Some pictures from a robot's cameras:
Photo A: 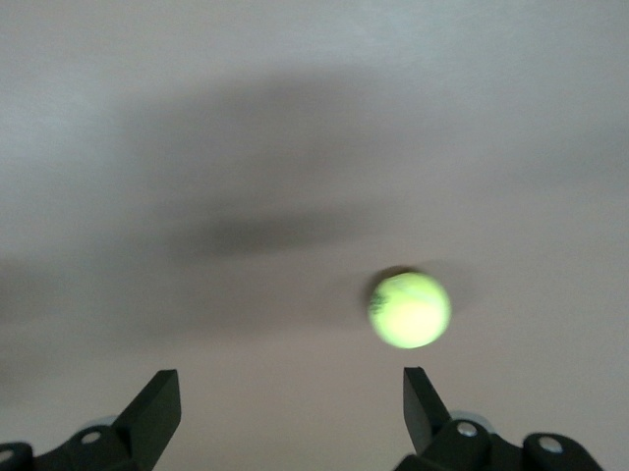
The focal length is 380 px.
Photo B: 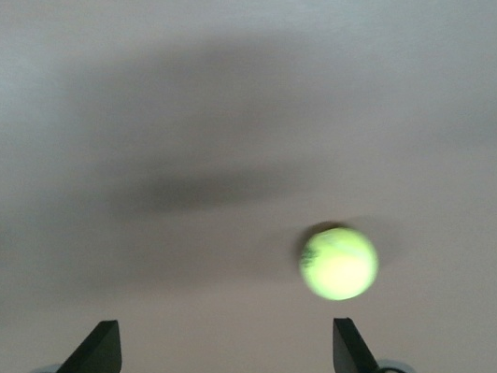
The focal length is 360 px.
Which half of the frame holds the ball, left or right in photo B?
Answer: right
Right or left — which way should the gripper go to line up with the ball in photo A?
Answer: right
